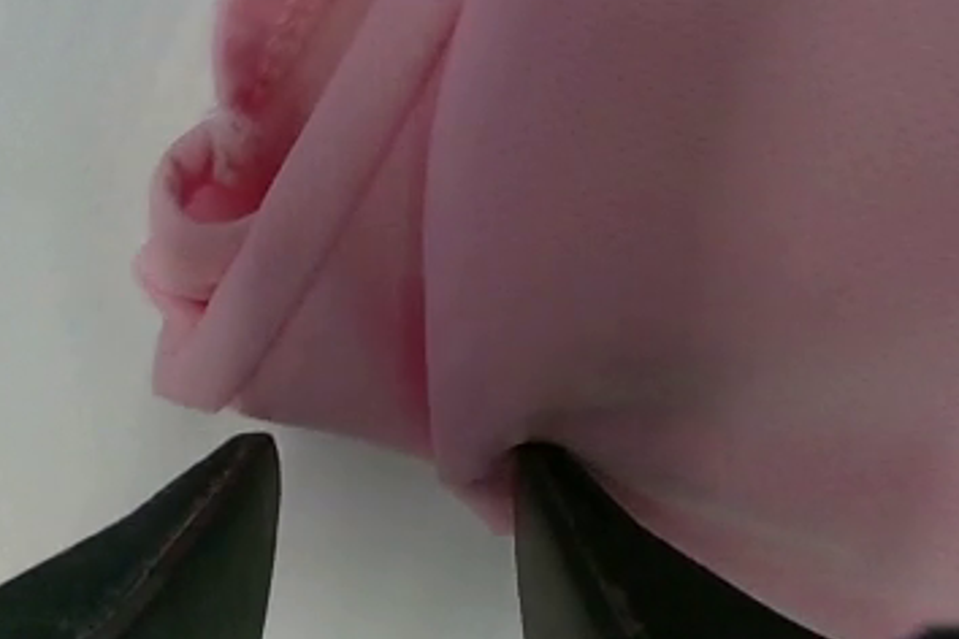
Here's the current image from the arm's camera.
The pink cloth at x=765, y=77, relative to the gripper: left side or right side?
Right, that's it.
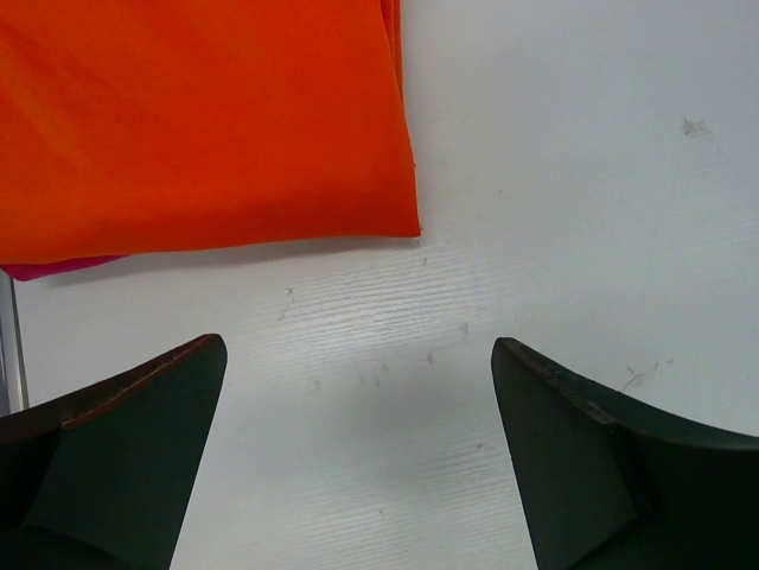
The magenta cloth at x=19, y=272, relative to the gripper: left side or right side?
Left, that's it.
